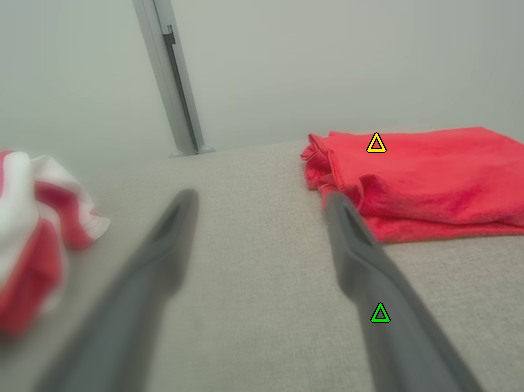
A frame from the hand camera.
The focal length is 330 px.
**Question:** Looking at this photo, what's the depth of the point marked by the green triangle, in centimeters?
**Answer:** 7.1 cm, roughly.

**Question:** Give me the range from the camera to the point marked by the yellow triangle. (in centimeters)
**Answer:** It's 33.6 cm away.

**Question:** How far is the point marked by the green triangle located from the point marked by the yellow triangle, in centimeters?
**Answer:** Looks like 29.2 cm.

